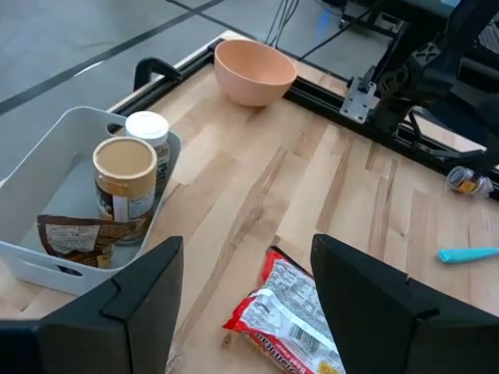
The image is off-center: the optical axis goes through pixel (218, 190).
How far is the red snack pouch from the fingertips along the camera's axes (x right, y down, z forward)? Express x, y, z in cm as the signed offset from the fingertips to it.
(4.9, 10.6, 21.8)
